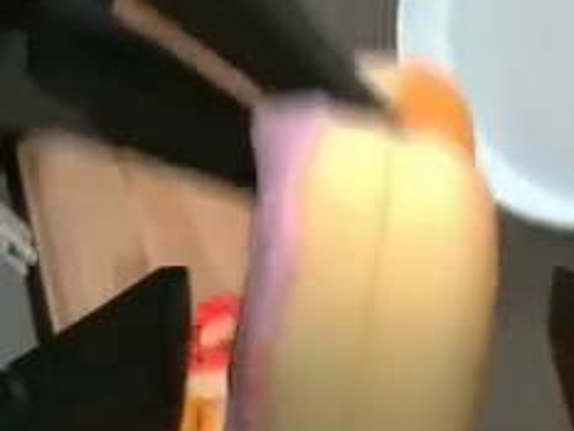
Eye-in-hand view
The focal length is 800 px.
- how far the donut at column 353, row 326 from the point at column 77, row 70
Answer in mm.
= 56
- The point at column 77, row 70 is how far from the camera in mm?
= 115
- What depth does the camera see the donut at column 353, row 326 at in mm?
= 90
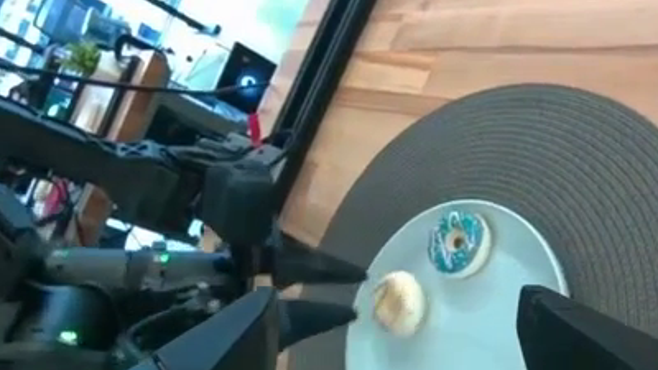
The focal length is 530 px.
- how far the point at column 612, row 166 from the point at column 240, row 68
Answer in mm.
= 1950
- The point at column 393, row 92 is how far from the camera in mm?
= 534
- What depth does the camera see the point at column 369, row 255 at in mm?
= 469
